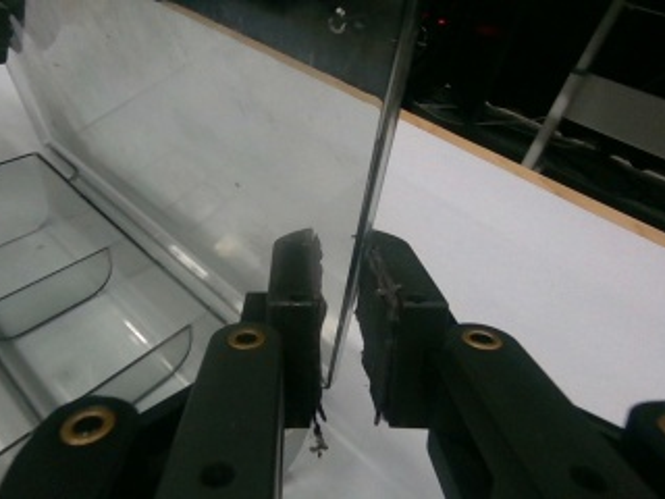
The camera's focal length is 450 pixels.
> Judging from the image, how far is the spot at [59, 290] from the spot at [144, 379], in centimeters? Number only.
5.9
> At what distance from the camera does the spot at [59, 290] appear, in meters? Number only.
0.185
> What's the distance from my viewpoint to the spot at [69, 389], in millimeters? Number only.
168
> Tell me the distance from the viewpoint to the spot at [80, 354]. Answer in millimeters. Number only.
180
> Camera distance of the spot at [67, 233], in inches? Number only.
9.1
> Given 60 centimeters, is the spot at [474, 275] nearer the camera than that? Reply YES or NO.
YES.
